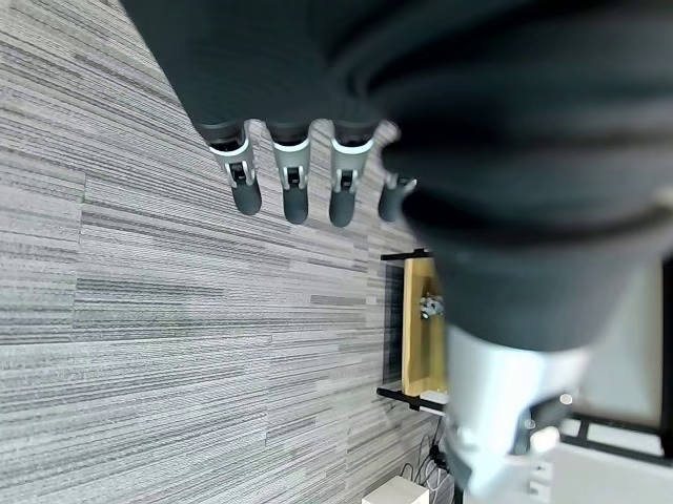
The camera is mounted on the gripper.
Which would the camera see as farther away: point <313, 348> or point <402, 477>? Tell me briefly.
Point <402, 477> lies farther out.

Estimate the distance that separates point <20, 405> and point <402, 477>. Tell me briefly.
roughly 47.8 inches

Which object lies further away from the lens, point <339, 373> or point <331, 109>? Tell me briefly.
That would be point <339, 373>.

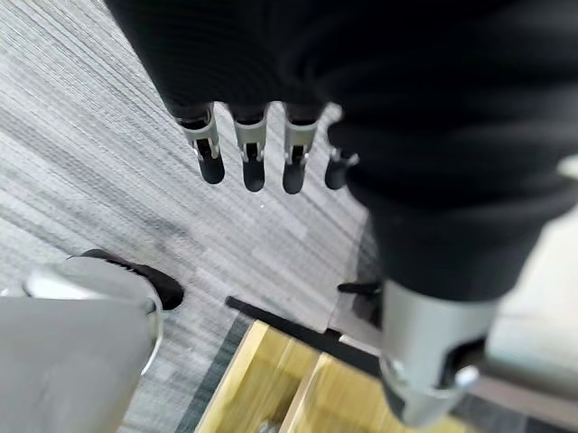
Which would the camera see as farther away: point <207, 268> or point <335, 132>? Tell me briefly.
Point <207, 268> lies farther out.

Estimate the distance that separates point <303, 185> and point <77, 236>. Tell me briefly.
roughly 17.8 inches

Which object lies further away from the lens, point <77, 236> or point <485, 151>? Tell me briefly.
That would be point <77, 236>.

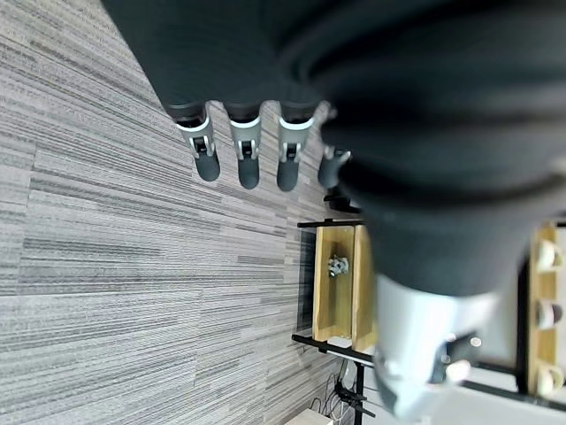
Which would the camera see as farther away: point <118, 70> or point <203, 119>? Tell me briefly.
Point <118, 70> lies farther out.

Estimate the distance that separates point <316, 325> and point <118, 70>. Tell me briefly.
roughly 42.0 inches

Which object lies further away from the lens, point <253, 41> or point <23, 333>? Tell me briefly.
That would be point <23, 333>.

